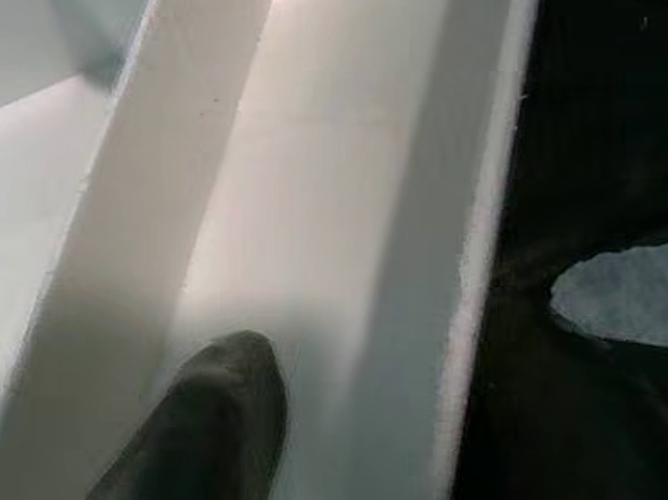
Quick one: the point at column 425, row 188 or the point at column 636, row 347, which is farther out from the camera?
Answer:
The point at column 425, row 188.
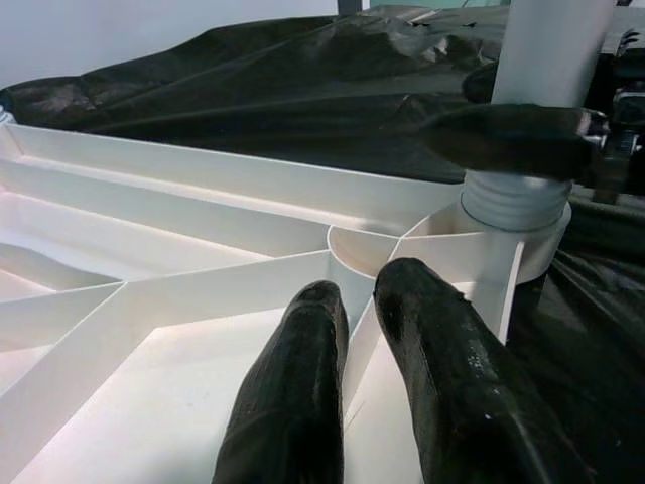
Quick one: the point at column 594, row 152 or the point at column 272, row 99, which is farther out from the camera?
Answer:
The point at column 272, row 99.
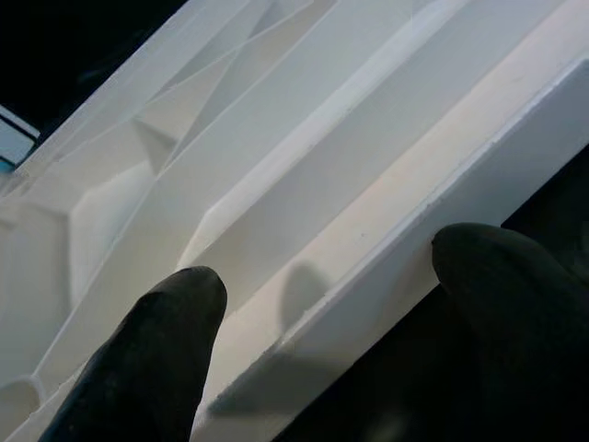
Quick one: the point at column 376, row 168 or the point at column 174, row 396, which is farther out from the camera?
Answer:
The point at column 376, row 168.
